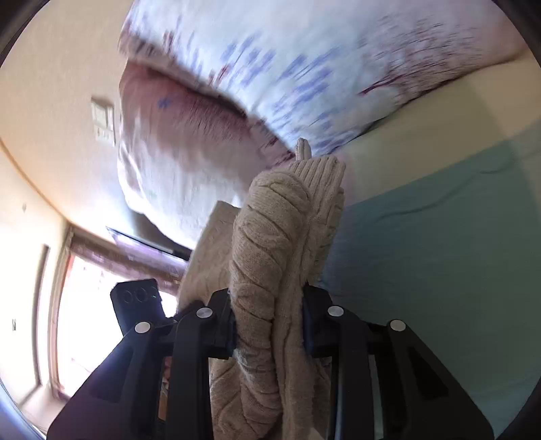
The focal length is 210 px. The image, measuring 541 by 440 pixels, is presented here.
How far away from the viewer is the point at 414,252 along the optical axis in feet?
0.370

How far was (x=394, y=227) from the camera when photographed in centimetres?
13.2

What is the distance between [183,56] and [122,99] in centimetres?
14.9

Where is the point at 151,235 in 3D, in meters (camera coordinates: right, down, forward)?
(-0.586, 0.069, 0.915)

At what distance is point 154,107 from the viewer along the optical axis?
23.8 centimetres

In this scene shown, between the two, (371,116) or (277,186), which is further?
(371,116)

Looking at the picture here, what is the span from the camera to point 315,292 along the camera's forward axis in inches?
3.64

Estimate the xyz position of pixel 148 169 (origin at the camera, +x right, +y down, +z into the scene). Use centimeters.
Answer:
(-21.3, -9.2, 31.5)

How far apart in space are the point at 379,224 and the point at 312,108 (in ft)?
0.424

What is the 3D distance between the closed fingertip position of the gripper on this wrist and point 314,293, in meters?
0.042

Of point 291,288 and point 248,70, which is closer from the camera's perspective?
point 291,288

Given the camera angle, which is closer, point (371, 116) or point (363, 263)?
point (363, 263)

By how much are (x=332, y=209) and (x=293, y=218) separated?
0.093 ft

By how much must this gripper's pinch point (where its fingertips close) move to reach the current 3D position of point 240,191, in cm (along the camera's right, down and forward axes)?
(-4.9, -8.6, 20.8)

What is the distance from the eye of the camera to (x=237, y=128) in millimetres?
283

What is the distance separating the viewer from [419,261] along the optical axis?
107mm

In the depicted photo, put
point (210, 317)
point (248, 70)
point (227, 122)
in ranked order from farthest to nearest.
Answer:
point (227, 122) → point (248, 70) → point (210, 317)

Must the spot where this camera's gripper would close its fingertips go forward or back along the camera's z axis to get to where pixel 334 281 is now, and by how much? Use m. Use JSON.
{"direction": "forward", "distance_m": 0.034}

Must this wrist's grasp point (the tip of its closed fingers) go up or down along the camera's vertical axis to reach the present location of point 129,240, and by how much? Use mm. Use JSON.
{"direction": "down", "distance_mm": 61}

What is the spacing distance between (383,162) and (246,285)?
14.5 centimetres

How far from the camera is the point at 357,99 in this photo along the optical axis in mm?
157

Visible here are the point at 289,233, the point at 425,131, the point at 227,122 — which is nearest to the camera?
the point at 289,233

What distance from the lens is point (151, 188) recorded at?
0.364 m

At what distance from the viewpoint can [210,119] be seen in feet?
0.880

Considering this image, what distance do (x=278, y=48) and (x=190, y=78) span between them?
154 mm

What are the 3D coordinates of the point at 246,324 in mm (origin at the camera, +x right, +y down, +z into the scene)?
(-10, 44, 82)

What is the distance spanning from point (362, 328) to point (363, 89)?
0.594ft
